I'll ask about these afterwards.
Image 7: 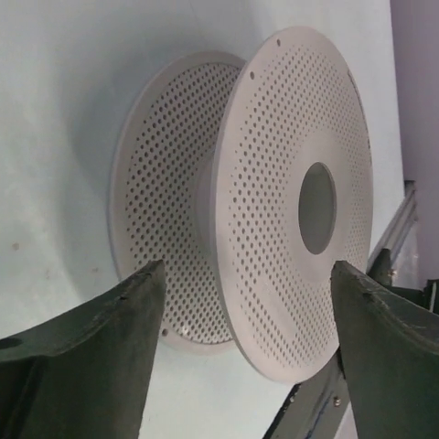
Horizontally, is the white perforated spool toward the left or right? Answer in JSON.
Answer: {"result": "right"}
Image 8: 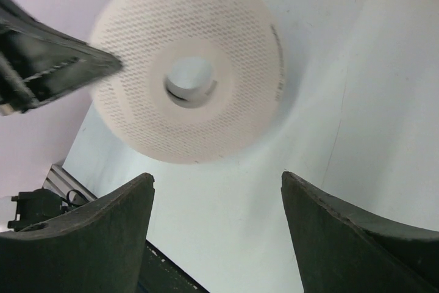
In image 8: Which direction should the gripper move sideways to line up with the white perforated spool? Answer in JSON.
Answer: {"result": "left"}
